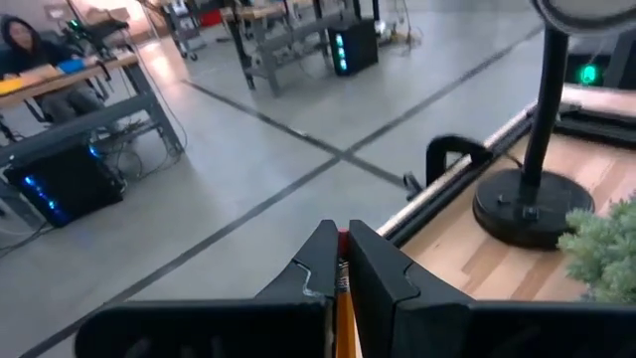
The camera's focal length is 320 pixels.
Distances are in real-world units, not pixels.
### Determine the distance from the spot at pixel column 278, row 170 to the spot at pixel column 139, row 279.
1.05 m

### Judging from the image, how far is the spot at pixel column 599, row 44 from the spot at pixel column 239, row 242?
2.05 m

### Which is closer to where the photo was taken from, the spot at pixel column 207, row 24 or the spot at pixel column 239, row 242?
The spot at pixel column 239, row 242

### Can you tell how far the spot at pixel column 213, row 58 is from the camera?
5.17 m

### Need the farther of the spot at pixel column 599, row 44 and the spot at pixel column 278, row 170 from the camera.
The spot at pixel column 278, row 170

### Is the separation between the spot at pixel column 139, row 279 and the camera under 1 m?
No

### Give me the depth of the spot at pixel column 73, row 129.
2.20 m

